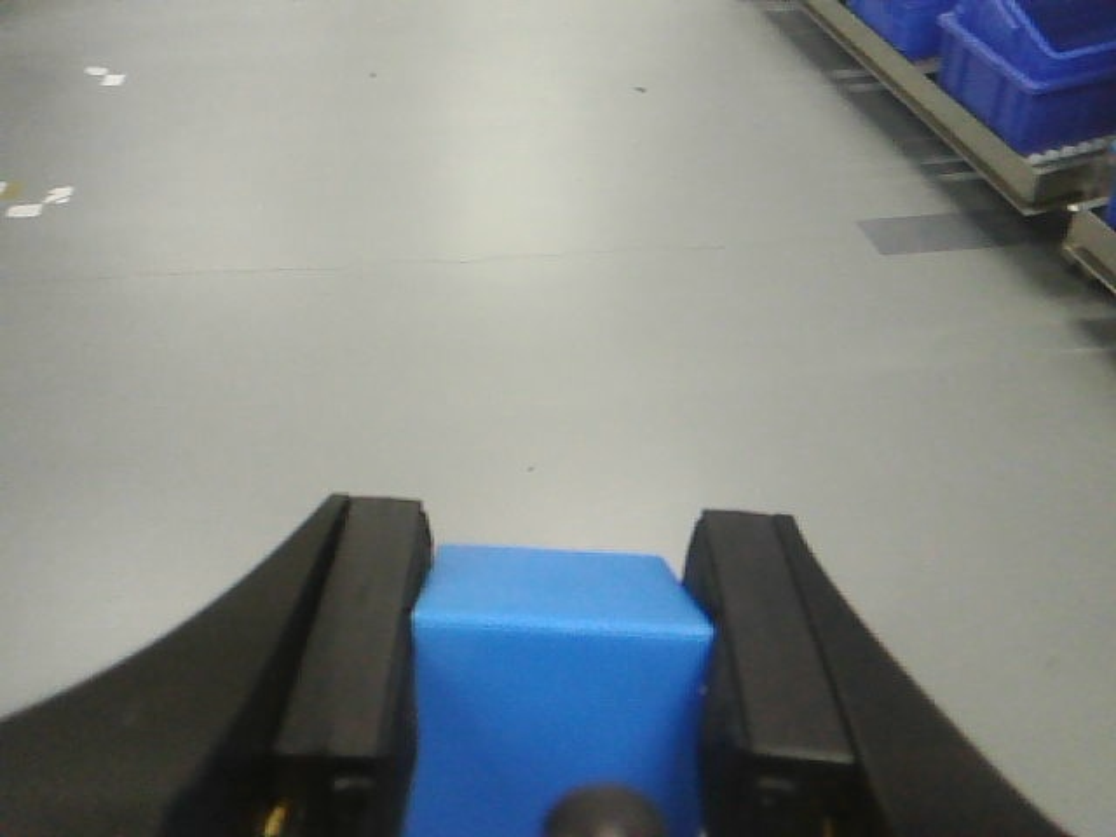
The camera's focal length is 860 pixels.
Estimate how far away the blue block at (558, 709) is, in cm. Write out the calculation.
Actual size: about 3.2 cm
Opposite edges: (556, 799), (564, 553)
Apparent size = sqrt((564 - 556)^2 + (799 - 553)^2) = 246 px
Distance = focal length * actual size / apparent size = 860 * 3.2 / 246 = 11.2 cm
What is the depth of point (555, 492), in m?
1.334
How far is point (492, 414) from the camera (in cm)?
145.4
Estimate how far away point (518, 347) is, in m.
1.576
